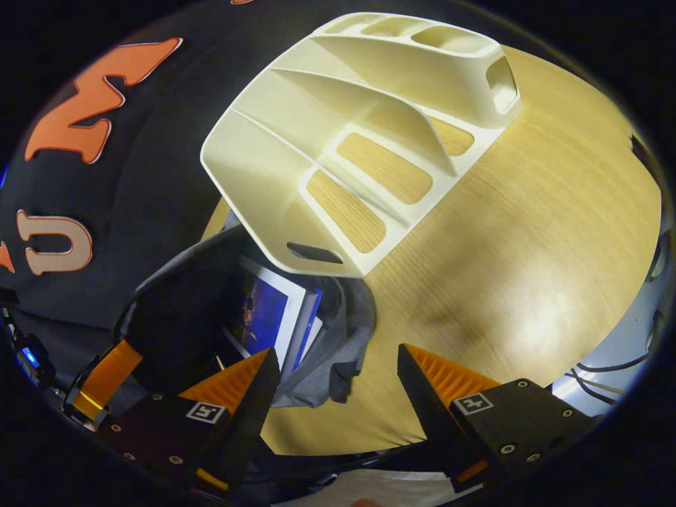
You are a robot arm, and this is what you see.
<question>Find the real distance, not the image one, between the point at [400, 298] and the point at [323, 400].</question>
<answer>The estimated distance from the point at [323, 400] to the point at [400, 298] is 204 mm.</answer>
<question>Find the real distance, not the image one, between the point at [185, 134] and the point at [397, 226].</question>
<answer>The estimated distance from the point at [397, 226] to the point at [185, 134] is 487 mm.</answer>
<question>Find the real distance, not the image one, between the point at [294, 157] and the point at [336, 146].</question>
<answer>The estimated distance from the point at [336, 146] to the point at [294, 157] is 67 mm.</answer>
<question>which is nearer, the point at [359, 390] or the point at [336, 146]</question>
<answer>Of the point at [359, 390] and the point at [336, 146], the one in front from the camera's view is the point at [359, 390].</answer>
